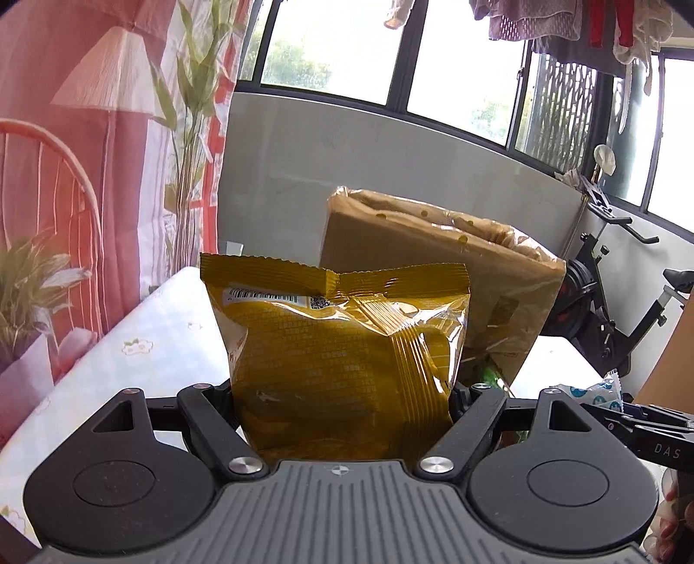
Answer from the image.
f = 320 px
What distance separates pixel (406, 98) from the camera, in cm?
146.5 centimetres
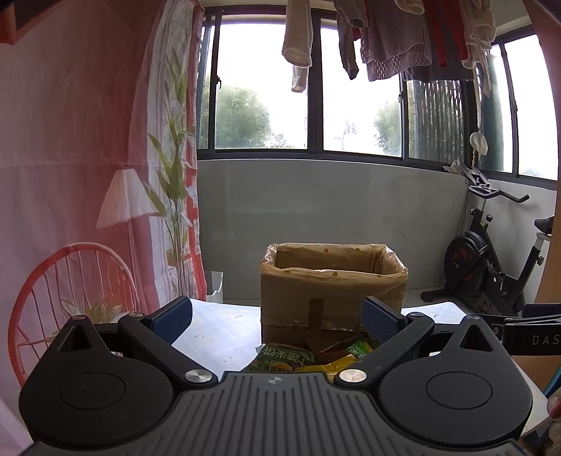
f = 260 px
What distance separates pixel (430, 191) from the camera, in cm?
176.4 centimetres
